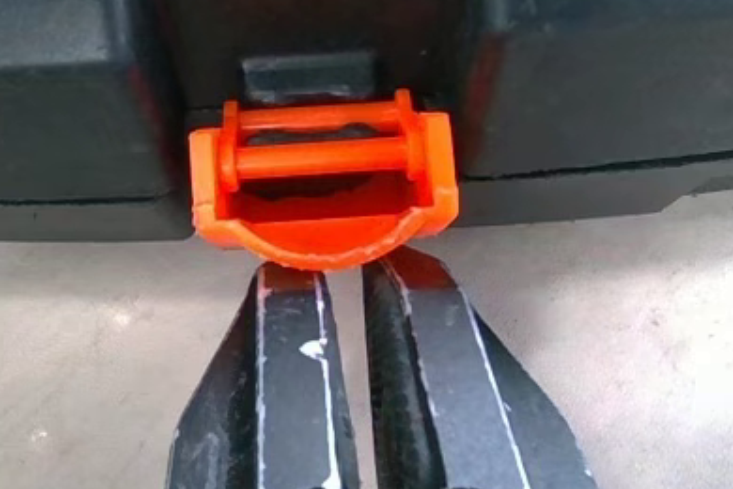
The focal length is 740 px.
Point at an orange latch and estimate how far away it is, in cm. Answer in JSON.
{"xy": [322, 187], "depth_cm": 8.5}
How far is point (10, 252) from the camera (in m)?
0.12
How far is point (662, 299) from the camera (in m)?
0.11
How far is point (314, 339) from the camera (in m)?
0.07
